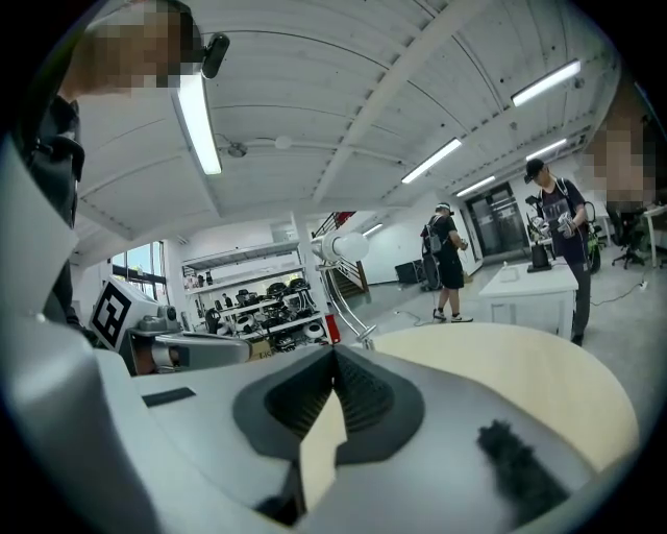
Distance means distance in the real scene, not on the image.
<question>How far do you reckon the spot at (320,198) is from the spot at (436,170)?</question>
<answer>295 centimeters</answer>
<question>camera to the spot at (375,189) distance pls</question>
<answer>368 centimeters</answer>
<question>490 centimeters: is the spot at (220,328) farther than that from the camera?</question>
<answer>no</answer>
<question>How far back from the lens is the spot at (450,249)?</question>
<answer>187 centimeters</answer>
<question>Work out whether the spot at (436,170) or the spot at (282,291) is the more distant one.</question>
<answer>the spot at (436,170)</answer>
